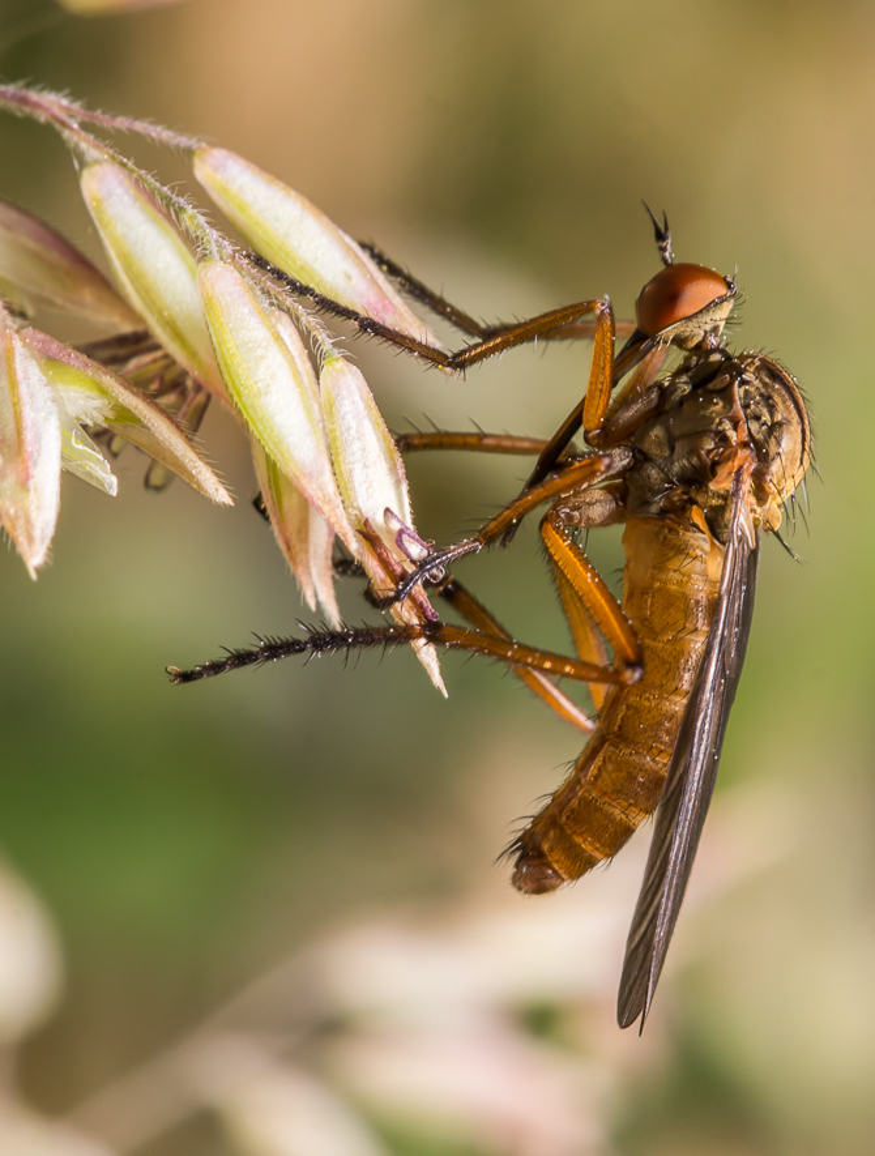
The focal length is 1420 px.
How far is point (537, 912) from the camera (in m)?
0.026
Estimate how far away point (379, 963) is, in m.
0.025
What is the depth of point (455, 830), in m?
0.029
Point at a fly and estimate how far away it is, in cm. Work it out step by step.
Location: (673, 576)
Edges: (620, 1020), (653, 217)
Size in pixels = √((653 − 620)² + (1020 − 217)²) = 804 px
Actual size ≈ 1.2 cm
Distance from the camera = focal length × actual size / size in pixels = 1420 × 1.2 / 804 = 2.1 cm
